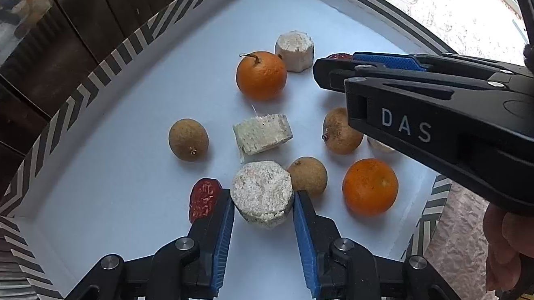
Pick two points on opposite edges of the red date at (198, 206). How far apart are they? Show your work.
Real span ≈ 2.7 cm
Edge pixels: (191, 222), (212, 178)
Span in the image = √((212 - 191)² + (222 - 178)²) = 49 px
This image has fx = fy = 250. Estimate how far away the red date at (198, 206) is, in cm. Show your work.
Depth = focal length · real span / span in the image = 250 · 2.7 / 49 = 13.8 cm
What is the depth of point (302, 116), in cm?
16.7
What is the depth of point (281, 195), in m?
0.11
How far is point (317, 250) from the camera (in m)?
0.08
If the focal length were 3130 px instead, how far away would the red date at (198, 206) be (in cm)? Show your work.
Depth = focal length · real span / span in the image = 3130 · 2.7 / 49 = 172.5 cm
